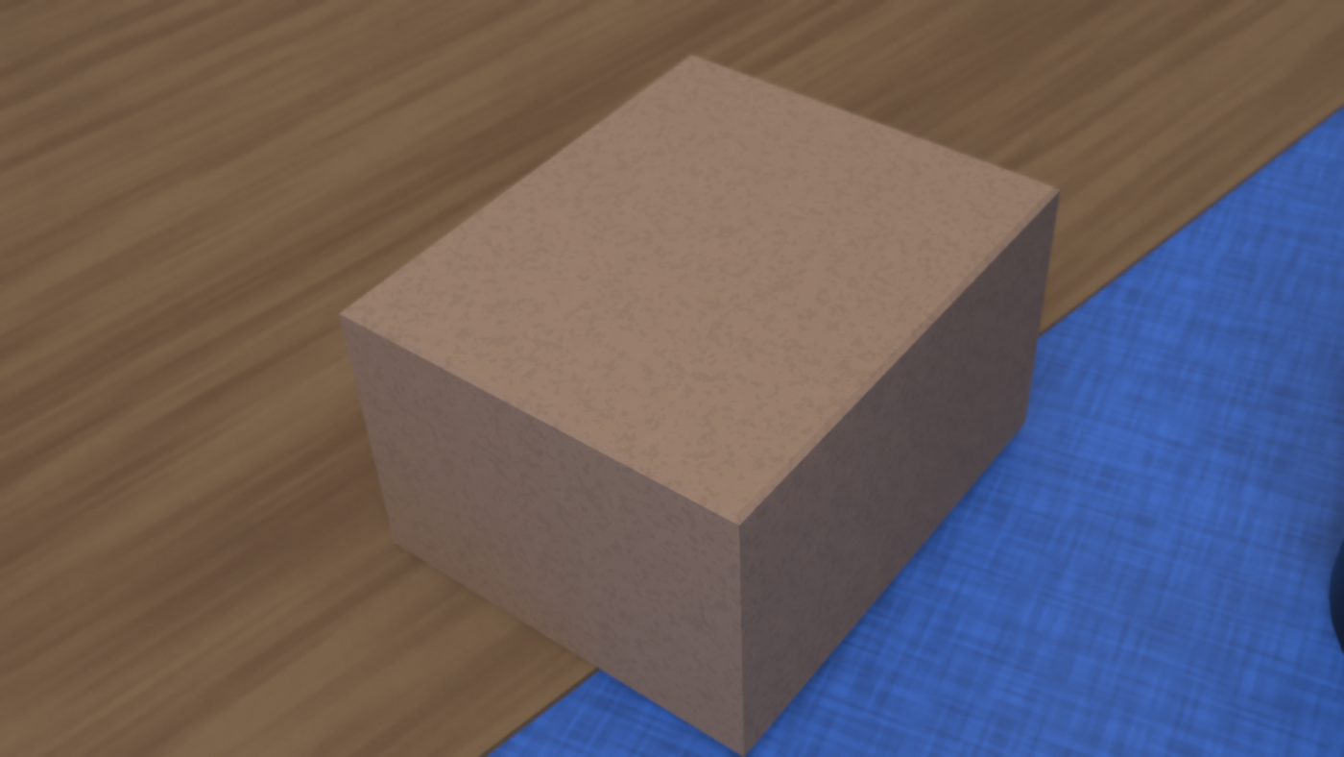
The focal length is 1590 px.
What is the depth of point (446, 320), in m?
0.212
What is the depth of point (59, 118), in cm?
34.2
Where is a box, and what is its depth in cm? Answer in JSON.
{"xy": [706, 382], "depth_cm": 20.1}
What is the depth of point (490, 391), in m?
0.202
